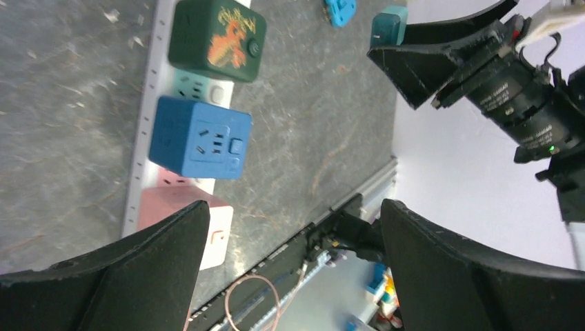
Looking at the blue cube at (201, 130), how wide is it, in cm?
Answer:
around 7.8 centimeters
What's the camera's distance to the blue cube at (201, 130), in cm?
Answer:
around 22.8 centimeters
